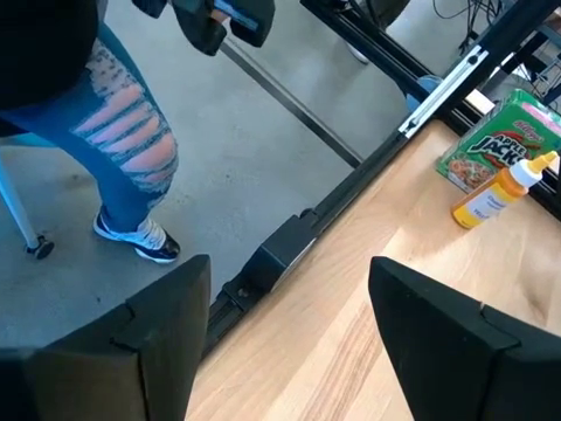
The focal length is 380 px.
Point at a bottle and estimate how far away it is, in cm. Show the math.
Location: (503, 188)
Edge pixels: (496, 173), (515, 200)
Apparent size = sqrt((515 - 496)^2 + (200 - 173)^2) = 33 px
Real size ≈ 3.4 cm
Depth = focal length * real size / apparent size = 380 * 3.4 / 33 = 39.2 cm
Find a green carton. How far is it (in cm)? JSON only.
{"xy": [519, 132], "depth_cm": 42.1}
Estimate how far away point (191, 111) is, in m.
1.624
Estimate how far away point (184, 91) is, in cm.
167.8
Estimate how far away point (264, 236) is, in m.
1.400
